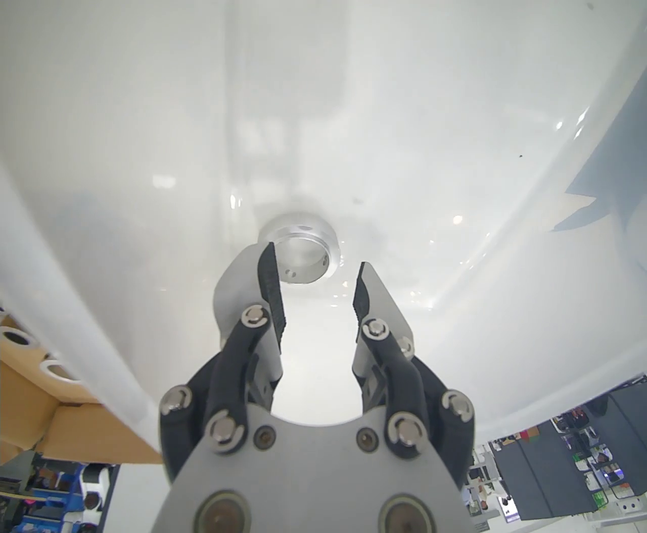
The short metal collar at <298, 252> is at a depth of 6 in.
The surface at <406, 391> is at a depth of 3 in.
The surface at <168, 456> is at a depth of 2 in.
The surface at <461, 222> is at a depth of 6 in.
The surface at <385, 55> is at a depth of 4 in.
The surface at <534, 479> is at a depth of 107 in.
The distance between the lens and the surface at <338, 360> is 10 in.
